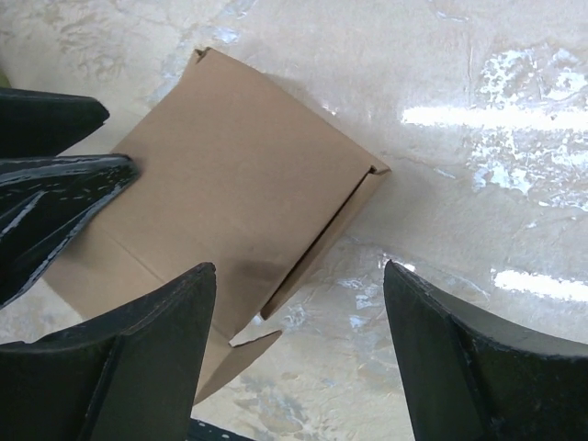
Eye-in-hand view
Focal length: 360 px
Which one is closer to the lens, the point at (201,16) or the point at (229,398), in this image?
point at (201,16)
What's the camera-distance offset of the point at (133,109) beyond the point at (450,299), in mm?
182
What's the distance between the point at (450,299) and the point at (514,140), in mm?
138
distance the point at (133,109) and the point at (522,308)
I need it in mm.
304
Tell me the distance from the viewpoint to the point at (532,83). I need it in mm.
187
